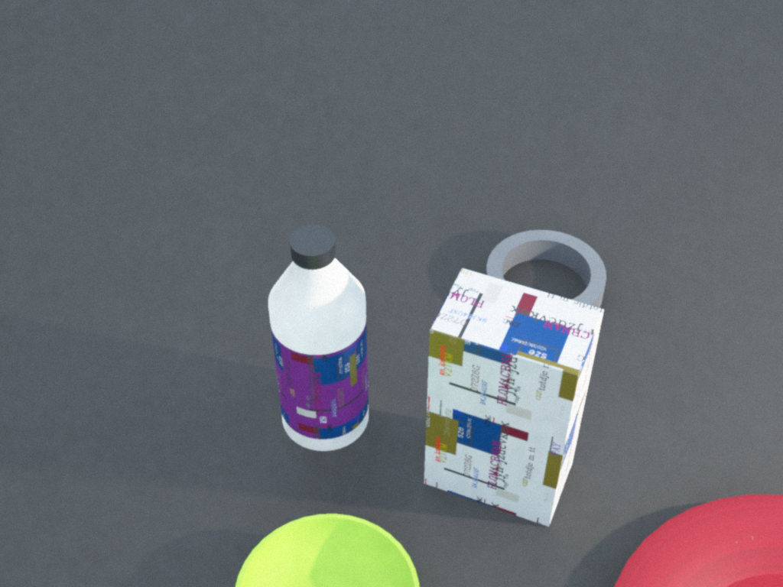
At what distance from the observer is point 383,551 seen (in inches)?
29.80

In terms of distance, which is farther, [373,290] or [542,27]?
[542,27]

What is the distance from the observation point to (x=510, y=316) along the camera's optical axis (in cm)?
69.9

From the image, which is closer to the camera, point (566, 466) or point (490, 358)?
point (490, 358)

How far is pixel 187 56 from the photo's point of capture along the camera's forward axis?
119.7cm

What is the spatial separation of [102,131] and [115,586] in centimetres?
51.4

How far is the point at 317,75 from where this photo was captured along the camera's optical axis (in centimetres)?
117.3

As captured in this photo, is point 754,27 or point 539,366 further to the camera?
point 754,27

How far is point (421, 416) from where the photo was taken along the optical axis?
0.863 meters

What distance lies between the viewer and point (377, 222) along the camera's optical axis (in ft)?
3.332

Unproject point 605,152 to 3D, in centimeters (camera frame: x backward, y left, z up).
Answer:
(-108.4, -21.2, 13.9)

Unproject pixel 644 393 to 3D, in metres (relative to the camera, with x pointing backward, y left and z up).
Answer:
(-0.878, -0.202, -0.080)

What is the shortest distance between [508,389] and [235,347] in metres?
0.292

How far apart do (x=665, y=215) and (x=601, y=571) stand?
0.383 meters

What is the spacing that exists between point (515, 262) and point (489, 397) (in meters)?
0.279

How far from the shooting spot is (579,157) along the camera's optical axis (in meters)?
1.079

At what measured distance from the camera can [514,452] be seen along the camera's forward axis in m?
0.747

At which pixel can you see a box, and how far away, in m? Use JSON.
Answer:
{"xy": [507, 393], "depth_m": 0.706}
